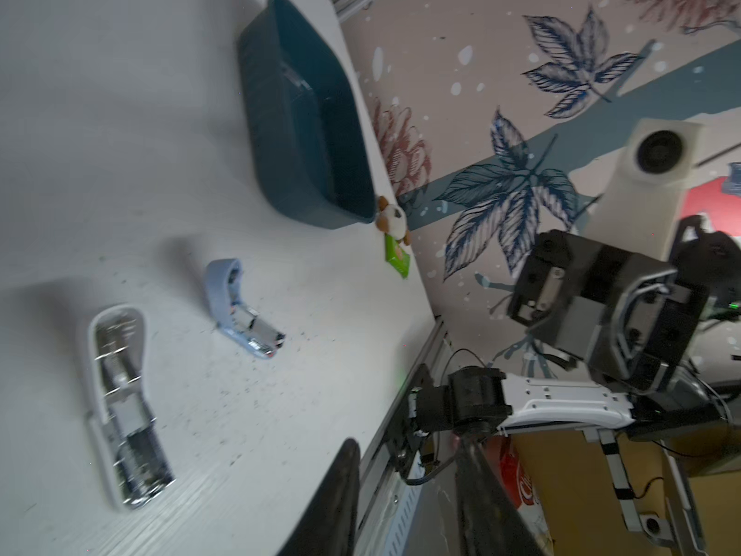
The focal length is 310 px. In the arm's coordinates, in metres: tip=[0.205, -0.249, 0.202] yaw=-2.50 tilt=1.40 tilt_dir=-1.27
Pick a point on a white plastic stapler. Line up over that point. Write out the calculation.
White plastic stapler: at (126, 409)
Where the gripper would land: (72, 502)
Error right in the image ≈ -0.006 m (measured parallel to the ground, though from here the point appears right of the landing spot)
Error up in the image ≈ 0.039 m
Image right, in the arm's axes = (cos(yaw), sin(yaw)) = (cos(-2.50), sin(-2.50)) = (-0.801, -0.598)
Image up, in the arm's axes = (-sin(yaw), cos(yaw)) = (0.598, -0.801)
Move = error right × image right + error up × image up = -0.006 × (-0.801, -0.598) + 0.039 × (0.598, -0.801) = (0.028, -0.028) m
New position = tip + move = (0.205, -0.249) + (0.028, -0.028) = (0.233, -0.277) m
Distance to move = √(0.028² + (-0.028)²) = 0.040 m
Lined up already (within 0.02 m)? 0.040 ≥ 0.02, so no
